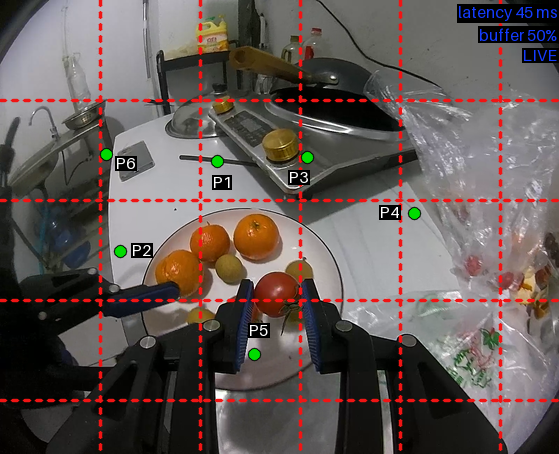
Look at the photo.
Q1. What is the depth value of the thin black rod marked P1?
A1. ~14.1 in

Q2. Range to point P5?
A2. ~5.9 in

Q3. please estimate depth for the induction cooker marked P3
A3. ~8.9 in

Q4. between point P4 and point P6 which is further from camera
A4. point P6

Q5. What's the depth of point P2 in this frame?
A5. ~8.8 in

